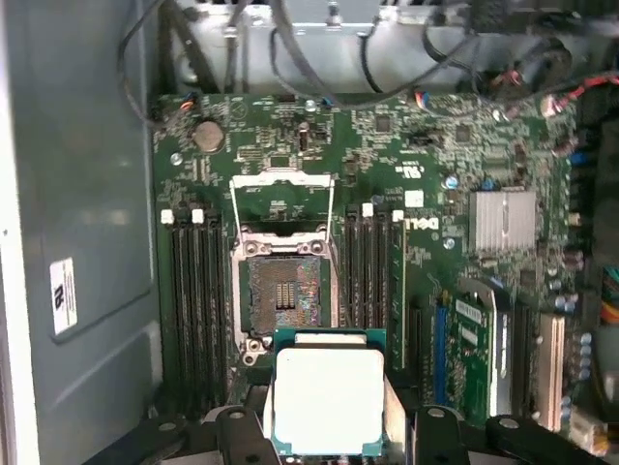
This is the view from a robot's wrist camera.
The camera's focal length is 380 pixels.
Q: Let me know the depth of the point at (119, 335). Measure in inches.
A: About 8.6 inches
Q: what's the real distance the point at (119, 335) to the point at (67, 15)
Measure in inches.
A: About 6.5 inches
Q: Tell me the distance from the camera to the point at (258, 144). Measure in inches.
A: About 10.7 inches
